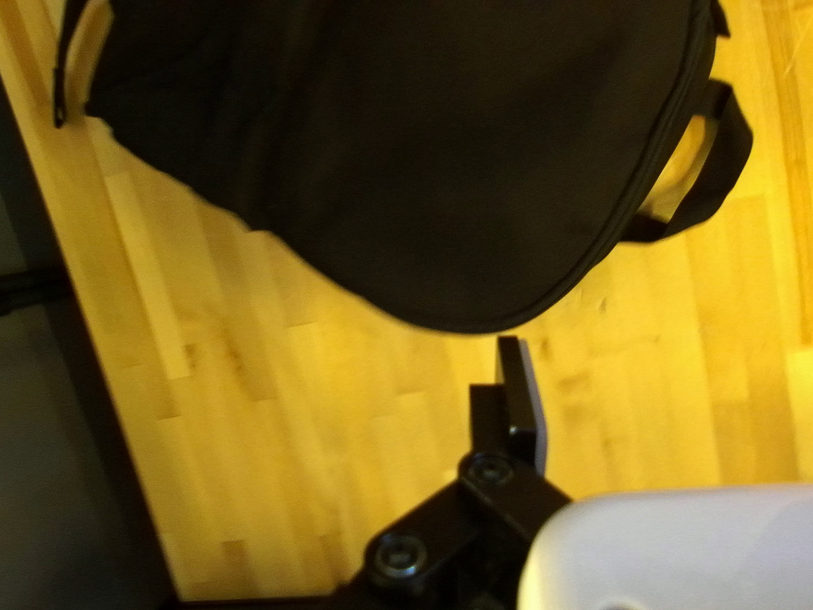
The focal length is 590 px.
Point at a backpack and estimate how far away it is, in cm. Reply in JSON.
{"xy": [440, 136], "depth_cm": 34.8}
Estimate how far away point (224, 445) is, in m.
0.575
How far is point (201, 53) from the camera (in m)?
0.374
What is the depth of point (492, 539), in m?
0.101
